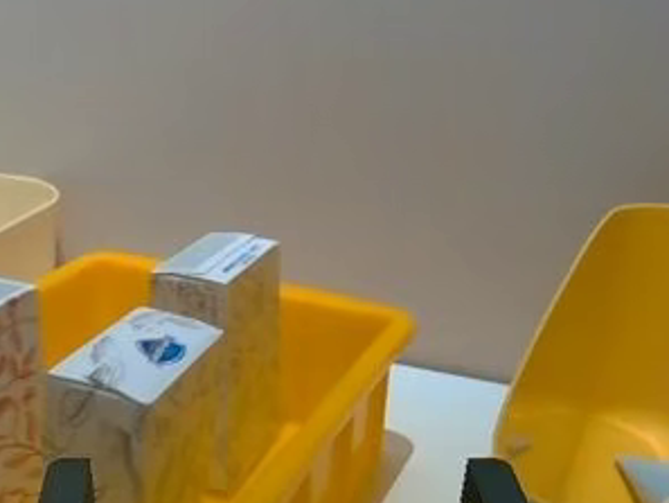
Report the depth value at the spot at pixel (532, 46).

about 46.3 cm

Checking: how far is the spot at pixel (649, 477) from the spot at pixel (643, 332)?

about 7.7 cm

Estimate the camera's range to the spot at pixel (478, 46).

about 46.9 cm

